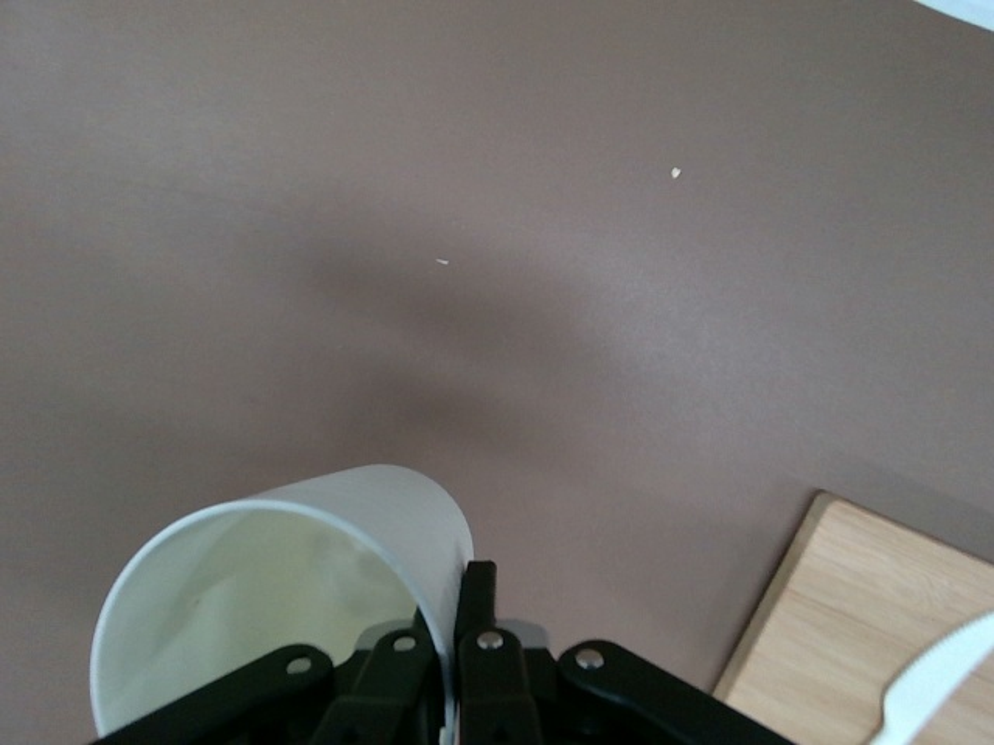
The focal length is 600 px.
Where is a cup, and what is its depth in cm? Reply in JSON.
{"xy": [322, 559], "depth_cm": 20.2}
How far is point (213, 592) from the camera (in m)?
0.166
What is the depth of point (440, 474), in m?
0.326
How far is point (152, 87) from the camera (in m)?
0.322
